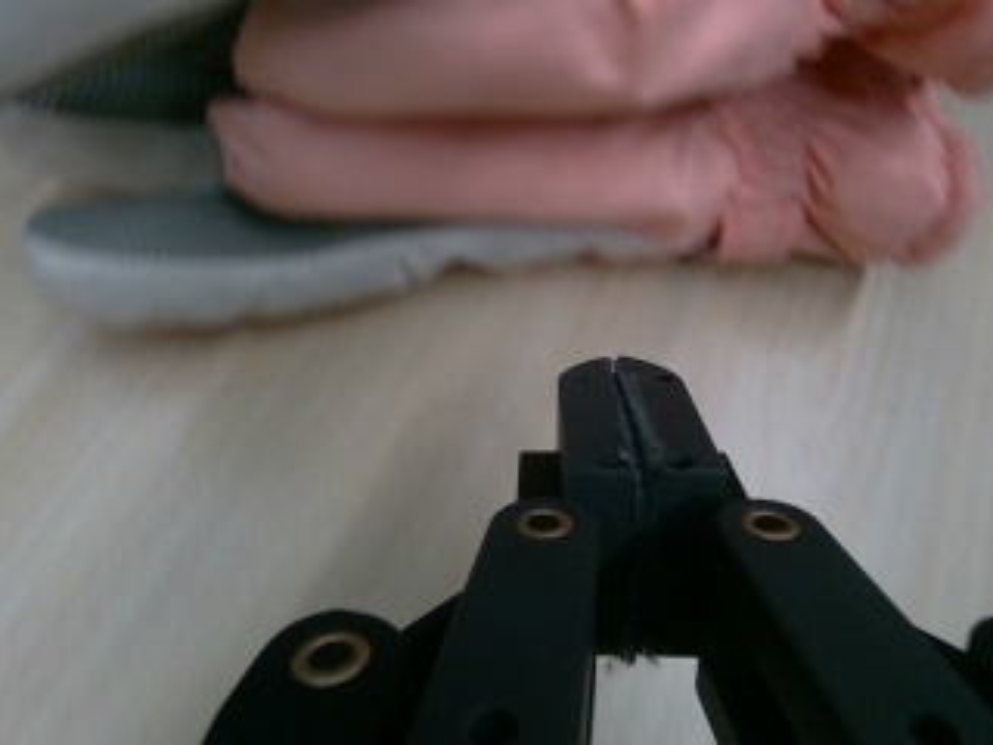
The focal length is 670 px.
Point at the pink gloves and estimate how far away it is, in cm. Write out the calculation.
Position in the image: (597, 153)
Opposite edges: (215, 131), (957, 131)
Span in the image = 957 - 215 = 742 px
True span ≈ 16.5 cm
Depth = focal length × true span / span in the image = 670 × 16.5 / 742 = 14.9 cm
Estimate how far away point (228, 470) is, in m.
0.13
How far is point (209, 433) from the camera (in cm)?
13.4
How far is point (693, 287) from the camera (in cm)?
17.6
